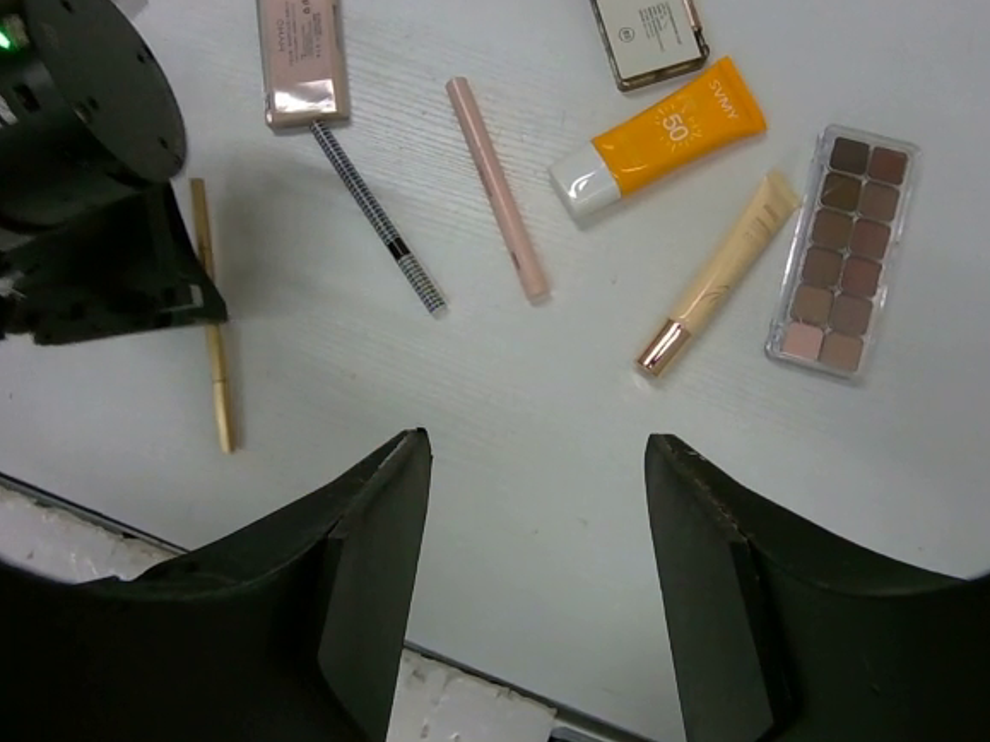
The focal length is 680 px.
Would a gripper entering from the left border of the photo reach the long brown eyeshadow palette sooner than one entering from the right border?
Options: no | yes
no
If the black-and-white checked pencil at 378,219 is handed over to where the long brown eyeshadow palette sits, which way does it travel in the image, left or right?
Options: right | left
right
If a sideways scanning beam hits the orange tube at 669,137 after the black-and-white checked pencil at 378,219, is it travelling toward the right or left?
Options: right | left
right
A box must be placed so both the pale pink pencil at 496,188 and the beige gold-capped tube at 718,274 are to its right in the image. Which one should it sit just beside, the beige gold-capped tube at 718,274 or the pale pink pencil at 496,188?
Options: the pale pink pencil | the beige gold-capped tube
the pale pink pencil
